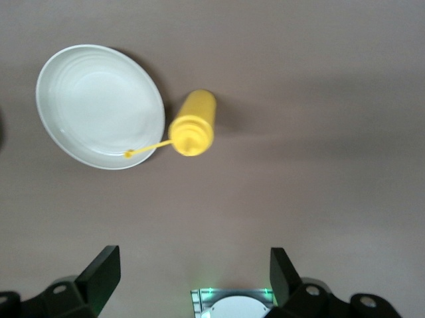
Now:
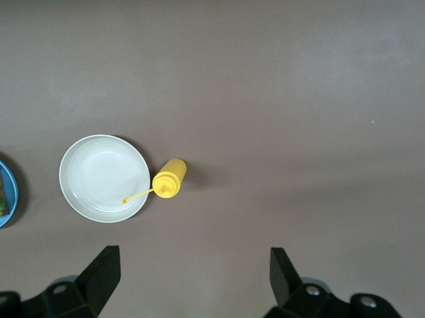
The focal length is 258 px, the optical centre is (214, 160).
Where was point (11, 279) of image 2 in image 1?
[0, 218]
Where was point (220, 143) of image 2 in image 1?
[269, 72]
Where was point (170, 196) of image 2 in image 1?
[197, 154]
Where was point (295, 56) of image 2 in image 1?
out of view
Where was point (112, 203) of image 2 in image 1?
[113, 144]
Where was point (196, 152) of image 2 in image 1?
[231, 82]
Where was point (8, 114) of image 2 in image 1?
out of view
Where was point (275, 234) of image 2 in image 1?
[319, 198]
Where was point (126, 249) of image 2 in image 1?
[132, 199]
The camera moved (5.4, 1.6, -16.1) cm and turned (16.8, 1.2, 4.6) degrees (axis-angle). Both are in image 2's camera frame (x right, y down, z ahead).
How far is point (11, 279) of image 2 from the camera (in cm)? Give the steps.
In image 1: (0, 218)
Lens distortion: small
With the camera's turn undone = (0, 218) rotated by (-16.8, -1.2, -4.6) degrees = (-30, 329)
Parallax in y = 329 - 279 = 50 px
Pixels from centre = 329 - 160 = 169 px
Depth = (focal length * move down - pixels from centre * move ahead) / parallax = (258 * 1.6 - 169 * (-16.1)) / 50 = (412.8 - (-2720.9)) / 50 = 3133.7 / 50 = 62.7 cm
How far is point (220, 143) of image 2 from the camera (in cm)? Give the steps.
In image 1: (269, 72)
Lens distortion: small
With the camera's turn undone = (269, 72) rotated by (-16.8, -1.2, -4.6) degrees = (257, 147)
Parallax in x = 257 - 220 = 37 px
Pixels from centre = 257 - 214 = 43 px
Depth = (focal length * move right - pixels from centre * move ahead) / parallax = (258 * 5.4 - 43 * (-16.1)) / 37 = (1393.2 - (-692.3)) / 37 = 2085.5 / 37 = 56.4 cm
